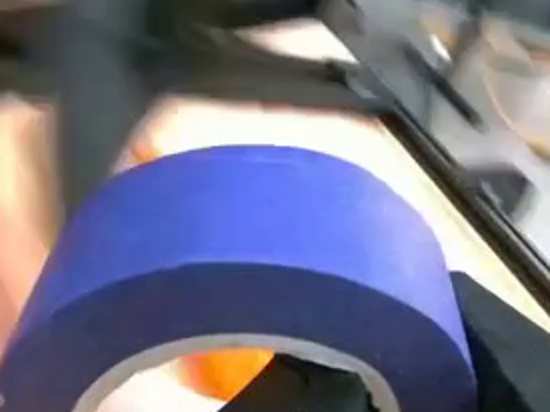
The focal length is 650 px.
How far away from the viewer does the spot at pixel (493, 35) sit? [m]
4.290
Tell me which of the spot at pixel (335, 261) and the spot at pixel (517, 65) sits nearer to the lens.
spot at pixel (335, 261)
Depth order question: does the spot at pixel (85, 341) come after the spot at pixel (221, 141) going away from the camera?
No
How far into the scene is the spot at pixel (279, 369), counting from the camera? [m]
0.073
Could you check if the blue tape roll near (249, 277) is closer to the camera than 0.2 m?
Yes
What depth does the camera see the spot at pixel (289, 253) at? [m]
0.064
